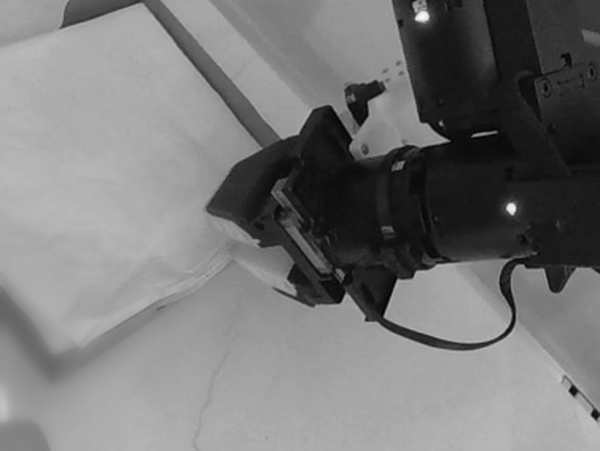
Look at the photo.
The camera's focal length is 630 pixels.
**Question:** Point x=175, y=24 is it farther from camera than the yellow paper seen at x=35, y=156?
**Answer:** yes

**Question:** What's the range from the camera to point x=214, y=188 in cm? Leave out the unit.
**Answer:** 43.6

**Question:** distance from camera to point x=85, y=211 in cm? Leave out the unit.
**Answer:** 39.2

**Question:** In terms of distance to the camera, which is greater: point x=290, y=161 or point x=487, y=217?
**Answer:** point x=290, y=161

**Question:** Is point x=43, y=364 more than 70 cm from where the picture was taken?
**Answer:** no

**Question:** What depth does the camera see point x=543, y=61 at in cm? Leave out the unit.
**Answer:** 22.6

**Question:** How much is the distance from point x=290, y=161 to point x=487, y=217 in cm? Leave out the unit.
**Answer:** 10.6

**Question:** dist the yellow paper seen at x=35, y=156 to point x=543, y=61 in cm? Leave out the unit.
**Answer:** 30.4

